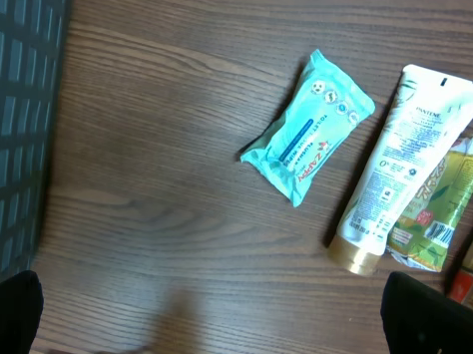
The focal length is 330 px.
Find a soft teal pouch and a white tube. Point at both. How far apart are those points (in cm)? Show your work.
Soft teal pouch: at (330, 106), depth ≈ 30.5 cm
White tube: at (439, 100), depth ≈ 30.8 cm
Gap in the image plane ≈ 10.7 cm
Depth gap = 30.8 - 30.5 = 0.3 cm
Distance = √(gap in the image plane² + depth gap²) = √(10.7² + 0.3²) = 10.7 cm
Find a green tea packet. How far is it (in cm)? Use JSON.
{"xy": [419, 238], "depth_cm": 30.3}
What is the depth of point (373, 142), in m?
0.340
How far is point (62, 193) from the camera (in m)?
0.348
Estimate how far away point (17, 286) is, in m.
0.085
